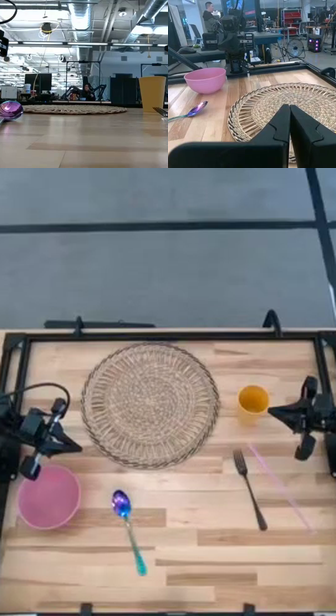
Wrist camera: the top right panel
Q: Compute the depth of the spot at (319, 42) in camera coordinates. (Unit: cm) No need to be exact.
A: 475 centimetres
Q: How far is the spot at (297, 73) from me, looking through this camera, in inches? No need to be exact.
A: 29 inches
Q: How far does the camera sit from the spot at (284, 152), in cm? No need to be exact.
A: 4 centimetres
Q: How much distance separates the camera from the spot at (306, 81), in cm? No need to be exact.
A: 62 centimetres
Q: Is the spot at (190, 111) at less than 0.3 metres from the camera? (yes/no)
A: no
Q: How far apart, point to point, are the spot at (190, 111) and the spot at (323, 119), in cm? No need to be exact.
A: 38 centimetres
